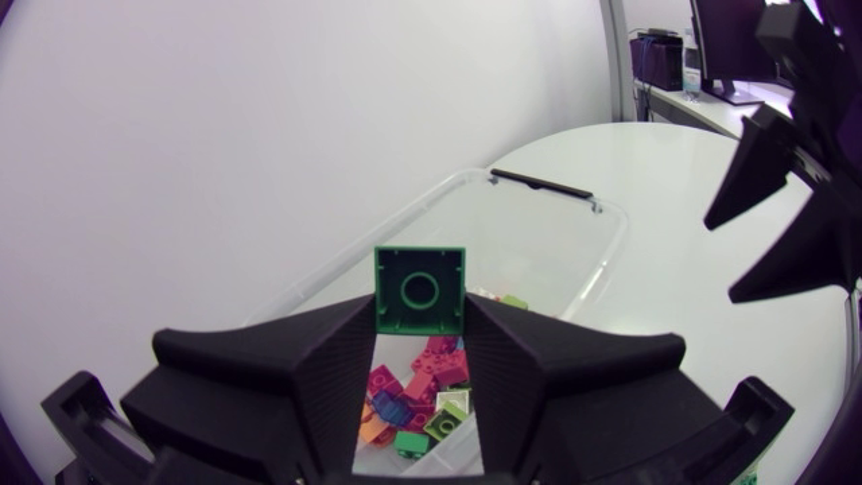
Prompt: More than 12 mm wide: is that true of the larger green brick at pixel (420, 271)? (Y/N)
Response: Y

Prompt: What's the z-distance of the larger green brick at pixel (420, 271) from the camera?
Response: about 103 mm

